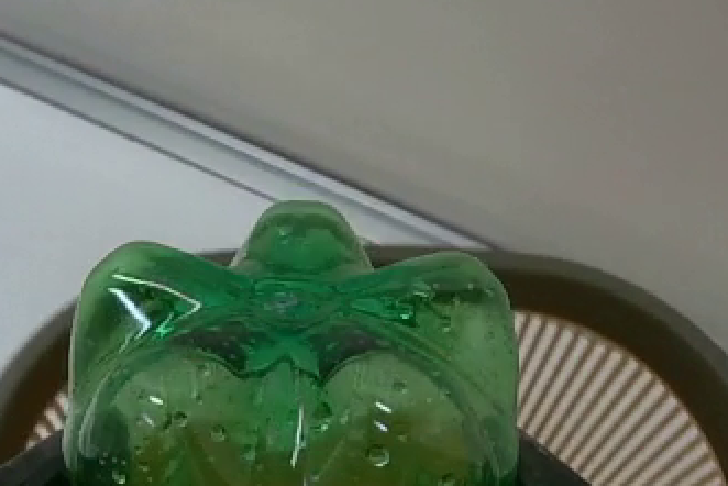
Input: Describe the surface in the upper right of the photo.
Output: a plain greyish-beige surface
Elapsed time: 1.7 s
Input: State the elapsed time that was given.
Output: The elapsed time is 1.7 s.
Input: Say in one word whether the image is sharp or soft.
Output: Soft
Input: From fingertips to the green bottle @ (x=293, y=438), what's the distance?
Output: 0.043 m
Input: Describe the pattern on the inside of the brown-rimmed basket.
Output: thin parallel slats or ribs
